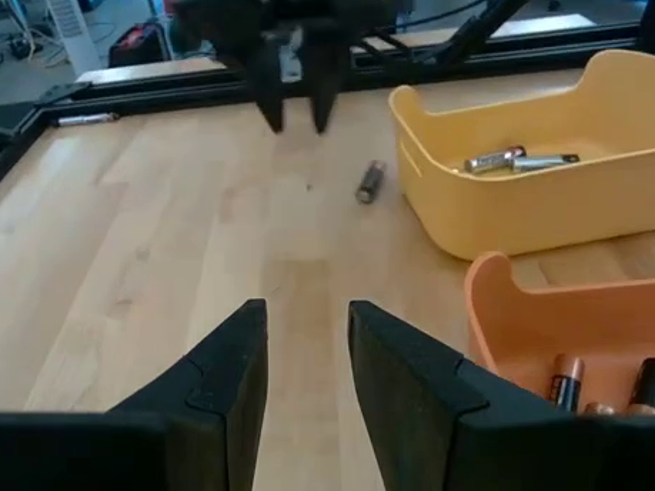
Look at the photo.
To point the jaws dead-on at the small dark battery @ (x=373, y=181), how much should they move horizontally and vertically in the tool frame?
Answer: 7.5 cm right, 3.6 cm down
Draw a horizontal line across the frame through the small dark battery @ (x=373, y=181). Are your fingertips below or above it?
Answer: below
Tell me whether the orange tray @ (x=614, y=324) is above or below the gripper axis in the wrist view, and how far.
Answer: 6.7 cm down
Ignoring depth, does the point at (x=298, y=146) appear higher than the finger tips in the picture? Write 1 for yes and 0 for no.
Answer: 1
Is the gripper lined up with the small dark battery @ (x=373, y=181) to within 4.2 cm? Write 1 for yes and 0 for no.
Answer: 0
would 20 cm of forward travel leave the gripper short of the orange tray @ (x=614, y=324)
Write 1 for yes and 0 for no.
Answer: 0
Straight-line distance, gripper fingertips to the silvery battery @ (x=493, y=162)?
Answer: about 33.7 cm
